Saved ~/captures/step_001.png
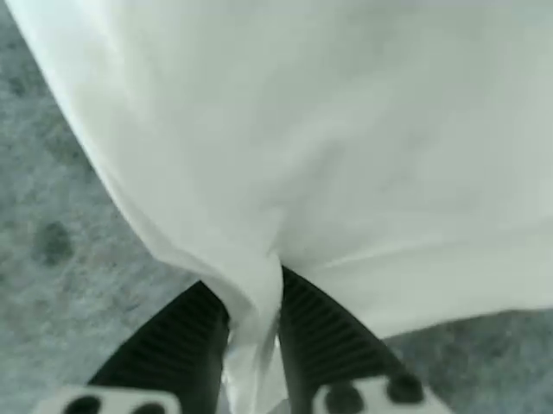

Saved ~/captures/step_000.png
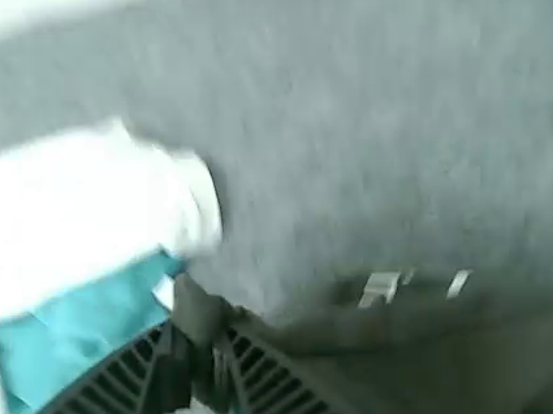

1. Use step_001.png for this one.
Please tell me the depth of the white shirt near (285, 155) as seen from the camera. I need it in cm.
about 13.4 centimetres
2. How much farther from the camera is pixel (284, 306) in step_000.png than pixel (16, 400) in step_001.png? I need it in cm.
15.7 centimetres
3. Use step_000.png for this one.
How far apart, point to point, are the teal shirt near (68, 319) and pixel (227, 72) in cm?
about 20.4 centimetres
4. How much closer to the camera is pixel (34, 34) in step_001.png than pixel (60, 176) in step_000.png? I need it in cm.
20.4 centimetres
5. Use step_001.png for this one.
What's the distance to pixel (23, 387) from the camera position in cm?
about 16.5 centimetres
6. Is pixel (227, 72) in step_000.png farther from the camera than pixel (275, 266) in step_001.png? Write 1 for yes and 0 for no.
1
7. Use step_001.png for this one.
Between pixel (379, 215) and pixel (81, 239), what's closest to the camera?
pixel (81, 239)
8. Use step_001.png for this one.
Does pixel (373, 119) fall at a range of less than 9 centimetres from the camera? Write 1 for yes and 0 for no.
0
